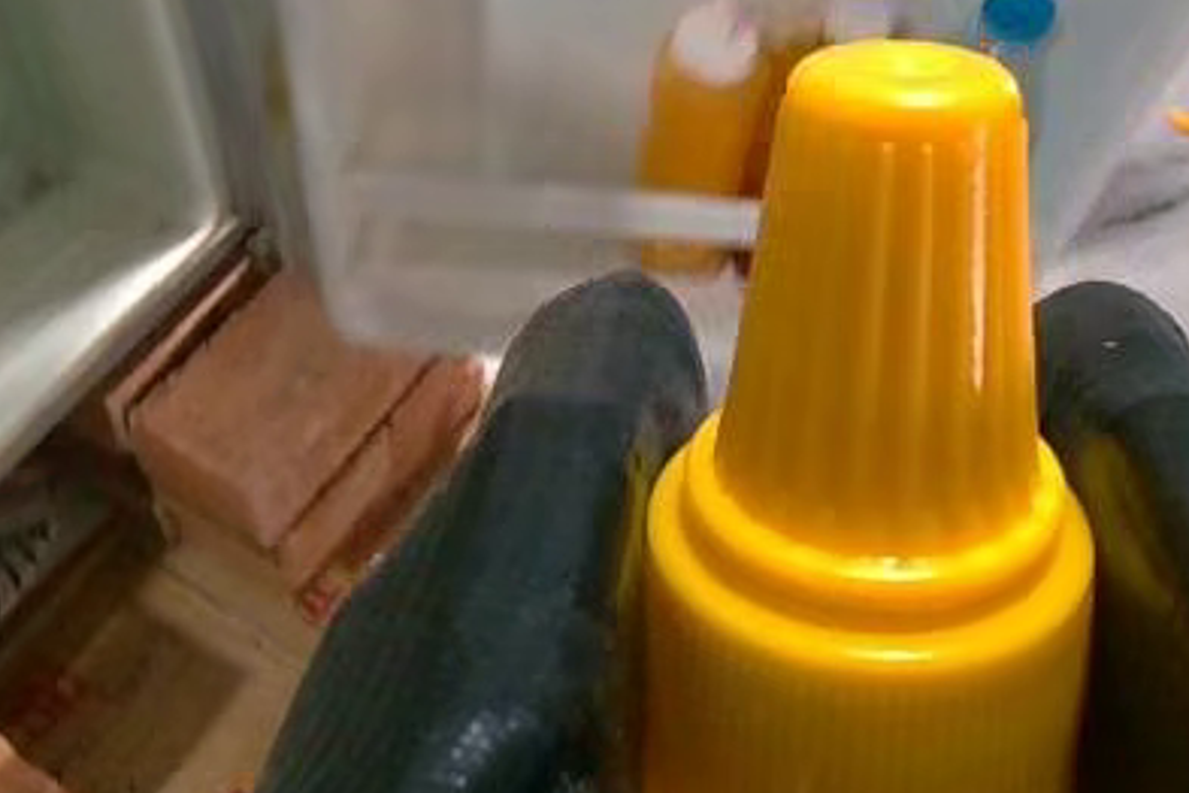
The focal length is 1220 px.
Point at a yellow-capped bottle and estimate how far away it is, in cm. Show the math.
Position in the image: (866, 528)
Endpoints: (660, 480), (1077, 504)
Apparent span = sqrt((1077 - 660)^2 + (504 - 480)^2) = 418 px
True span: about 2.5 cm
Distance from the camera = focal length * true span / apparent span = 1220 * 2.5 / 418 = 7.3 cm
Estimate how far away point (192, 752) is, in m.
0.71
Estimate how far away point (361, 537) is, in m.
0.78
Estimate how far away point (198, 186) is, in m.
0.64
